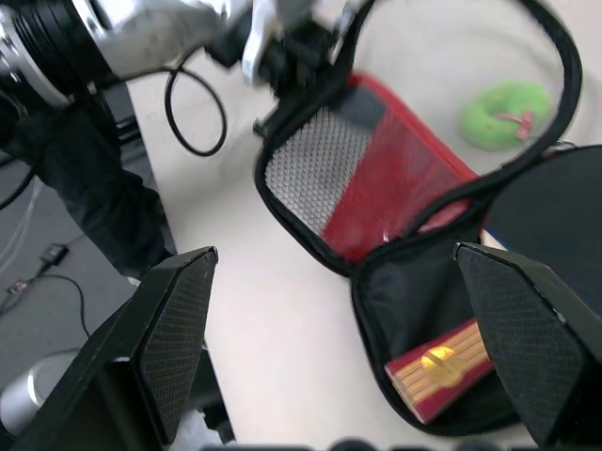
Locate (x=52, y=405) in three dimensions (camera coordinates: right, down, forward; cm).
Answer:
(-3.5, 2.7, 5.3)

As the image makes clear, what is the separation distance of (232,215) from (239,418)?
15.1 cm

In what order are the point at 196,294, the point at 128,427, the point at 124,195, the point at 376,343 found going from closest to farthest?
the point at 128,427
the point at 196,294
the point at 376,343
the point at 124,195

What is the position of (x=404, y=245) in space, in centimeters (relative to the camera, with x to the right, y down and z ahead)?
(7.3, 1.5, 24.7)

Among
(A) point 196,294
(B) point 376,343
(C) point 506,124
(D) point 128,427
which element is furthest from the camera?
(C) point 506,124

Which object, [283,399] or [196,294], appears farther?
[283,399]

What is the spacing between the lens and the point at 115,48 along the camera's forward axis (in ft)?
0.794

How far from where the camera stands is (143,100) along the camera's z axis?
1.379ft

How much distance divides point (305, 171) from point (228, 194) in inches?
3.15

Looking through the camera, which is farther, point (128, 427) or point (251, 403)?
point (251, 403)

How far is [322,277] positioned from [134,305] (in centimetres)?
19.7

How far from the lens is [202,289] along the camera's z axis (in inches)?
3.73

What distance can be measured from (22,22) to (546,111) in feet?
1.258

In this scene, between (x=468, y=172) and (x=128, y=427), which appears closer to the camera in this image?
(x=128, y=427)

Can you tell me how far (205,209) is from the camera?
0.317 metres

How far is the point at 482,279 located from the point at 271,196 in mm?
197

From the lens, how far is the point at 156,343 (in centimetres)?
6.5

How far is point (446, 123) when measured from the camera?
12.54 inches

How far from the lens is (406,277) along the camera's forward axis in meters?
0.239

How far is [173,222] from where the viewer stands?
31.6 centimetres

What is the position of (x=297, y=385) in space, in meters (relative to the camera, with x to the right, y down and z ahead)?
(0.001, 0.098, 0.222)

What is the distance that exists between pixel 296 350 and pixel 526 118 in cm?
26.0

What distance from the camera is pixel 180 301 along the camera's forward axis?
0.252 feet
